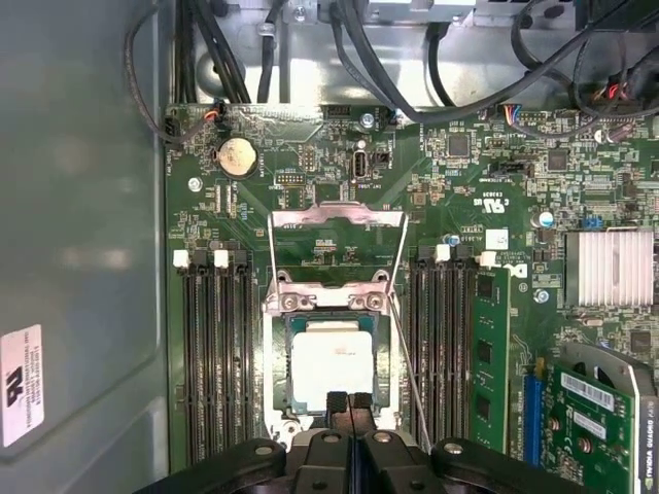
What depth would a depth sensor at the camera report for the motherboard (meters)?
around 0.227 metres
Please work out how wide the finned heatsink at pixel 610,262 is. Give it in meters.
around 0.047 metres
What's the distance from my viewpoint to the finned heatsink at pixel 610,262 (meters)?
around 0.223 metres
